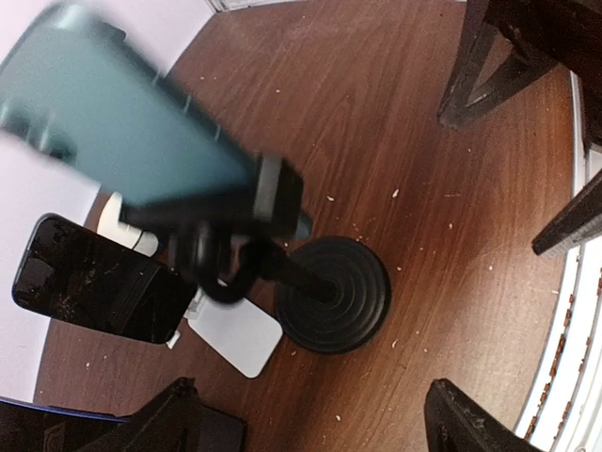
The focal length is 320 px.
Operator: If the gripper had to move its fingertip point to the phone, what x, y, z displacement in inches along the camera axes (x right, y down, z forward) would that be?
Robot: (-6.3, -0.9, 3.4)
